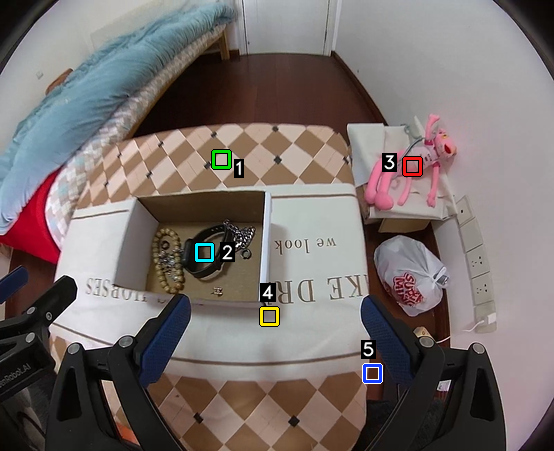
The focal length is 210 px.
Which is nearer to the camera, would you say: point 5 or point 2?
Point 2
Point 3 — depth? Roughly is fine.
62 centimetres
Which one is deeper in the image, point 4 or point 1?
Point 1
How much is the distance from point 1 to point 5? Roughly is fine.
77 centimetres
